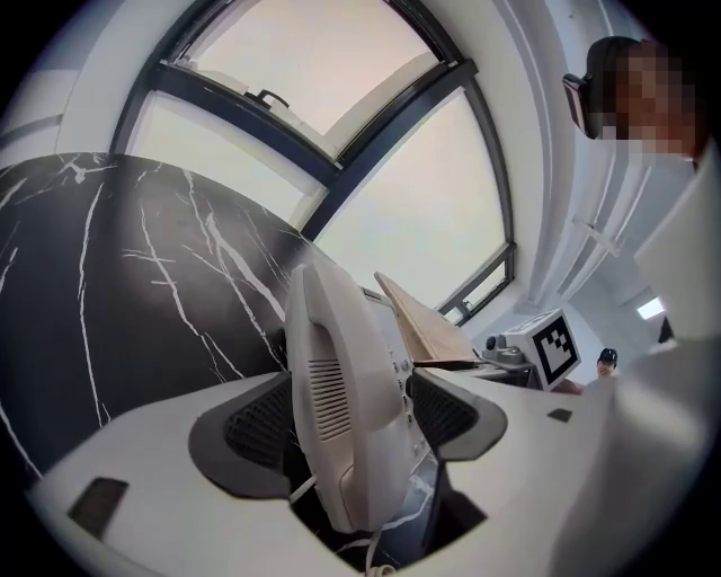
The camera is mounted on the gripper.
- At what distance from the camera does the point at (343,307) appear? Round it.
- The camera is 0.11 m from the point at (343,307).
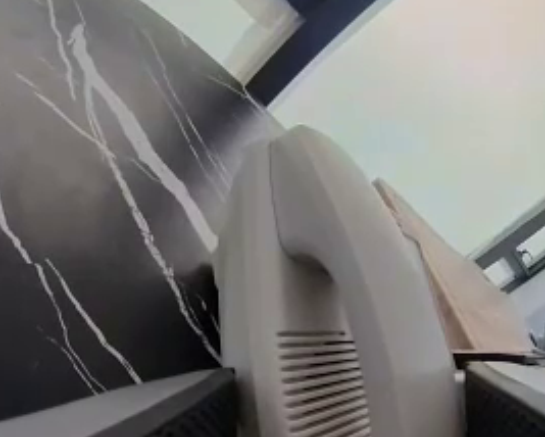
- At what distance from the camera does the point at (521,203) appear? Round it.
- The camera is 1.29 m from the point at (521,203).
